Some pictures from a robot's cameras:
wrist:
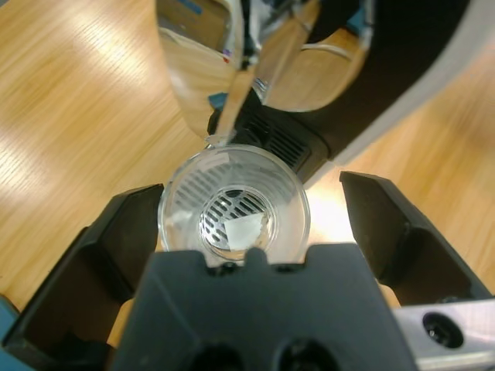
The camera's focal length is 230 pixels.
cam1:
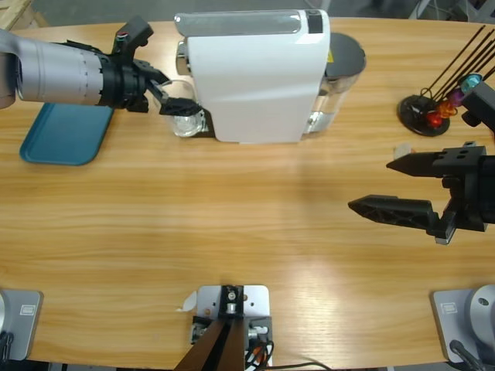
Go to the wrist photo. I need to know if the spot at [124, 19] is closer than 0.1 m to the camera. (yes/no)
No.
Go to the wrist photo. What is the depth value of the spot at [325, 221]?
Around 0.220 m.
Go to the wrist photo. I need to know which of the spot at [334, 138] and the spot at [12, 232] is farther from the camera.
The spot at [12, 232].
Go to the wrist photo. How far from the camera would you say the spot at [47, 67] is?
Around 0.236 m.
